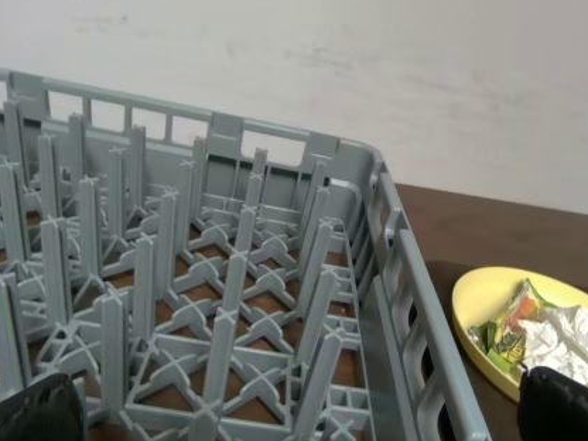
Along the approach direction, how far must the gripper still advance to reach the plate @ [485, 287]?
29.0 cm
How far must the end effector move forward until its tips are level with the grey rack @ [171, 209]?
21.8 cm
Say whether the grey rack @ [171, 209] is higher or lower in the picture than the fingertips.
higher
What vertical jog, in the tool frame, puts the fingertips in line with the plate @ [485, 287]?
down: 16.0 cm
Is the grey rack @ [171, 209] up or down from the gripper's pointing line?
down
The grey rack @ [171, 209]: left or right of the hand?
left
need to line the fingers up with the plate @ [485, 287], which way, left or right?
right
